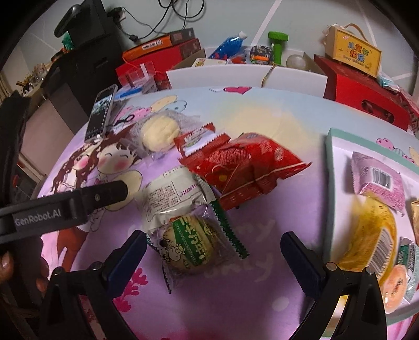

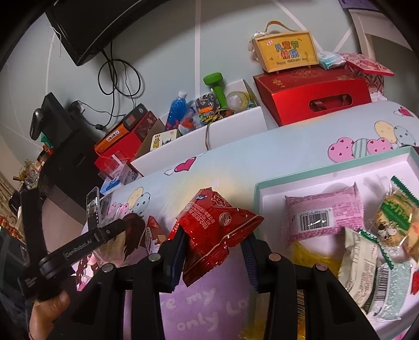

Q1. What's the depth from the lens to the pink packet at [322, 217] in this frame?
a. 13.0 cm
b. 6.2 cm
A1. a

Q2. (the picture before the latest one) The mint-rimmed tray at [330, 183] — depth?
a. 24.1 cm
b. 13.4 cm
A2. b

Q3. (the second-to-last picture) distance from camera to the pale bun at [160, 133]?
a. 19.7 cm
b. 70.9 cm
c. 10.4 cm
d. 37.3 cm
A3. a

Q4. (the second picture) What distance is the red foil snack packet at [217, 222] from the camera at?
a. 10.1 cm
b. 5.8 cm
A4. a

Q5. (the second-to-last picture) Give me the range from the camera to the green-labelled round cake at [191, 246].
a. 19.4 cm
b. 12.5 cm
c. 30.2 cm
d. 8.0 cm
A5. b

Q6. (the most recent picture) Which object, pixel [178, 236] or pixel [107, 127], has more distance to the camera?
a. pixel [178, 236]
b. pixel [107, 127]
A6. b

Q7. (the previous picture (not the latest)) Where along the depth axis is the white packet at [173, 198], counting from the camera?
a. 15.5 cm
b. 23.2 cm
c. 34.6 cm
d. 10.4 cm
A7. a

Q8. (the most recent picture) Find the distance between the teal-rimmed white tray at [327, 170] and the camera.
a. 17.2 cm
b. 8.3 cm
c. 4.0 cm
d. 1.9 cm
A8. a

